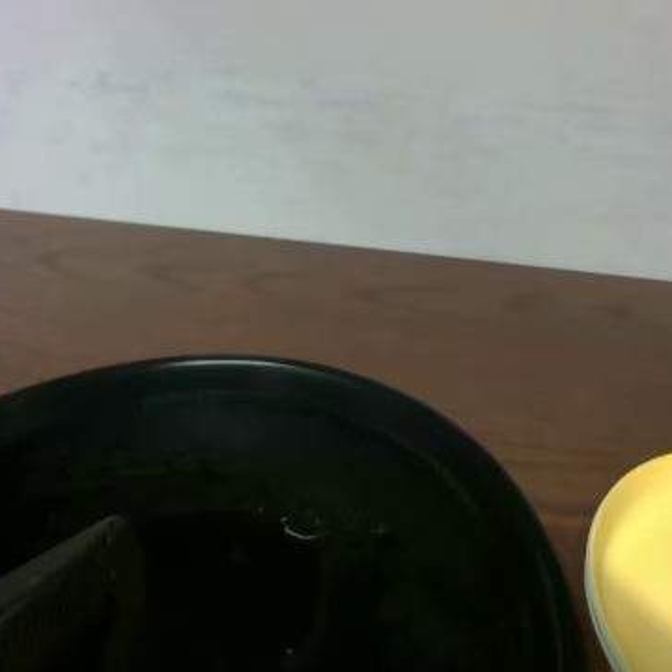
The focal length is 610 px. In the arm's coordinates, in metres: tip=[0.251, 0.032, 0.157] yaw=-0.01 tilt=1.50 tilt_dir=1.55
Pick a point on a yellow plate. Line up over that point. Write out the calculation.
Yellow plate: pixel (667, 598)
Spot straight below the gripper: below the picture
Offset right in the picture: about 0.121 m
Offset up in the picture: about 0.118 m
Picture right, in the arm's axes = (cos(yaw), sin(yaw)) = (cos(-0.01), sin(-0.01)) = (1.000, -0.010)
Picture up, in the arm's axes = (-sin(yaw), cos(yaw)) = (0.010, 1.000)
Move = offset right * picture right + offset up * picture up = 0.121 * (1.000, -0.010) + 0.118 * (0.010, 1.000) = (0.122, 0.117) m
New position = tip + move = (0.251, 0.032) + (0.122, 0.117) = (0.373, 0.149) m
Length of the move = sqrt(0.122^2 + 0.117^2) = 0.169 m
Lined up already (within 0.02 m)? 0.169 >= 0.02, so no
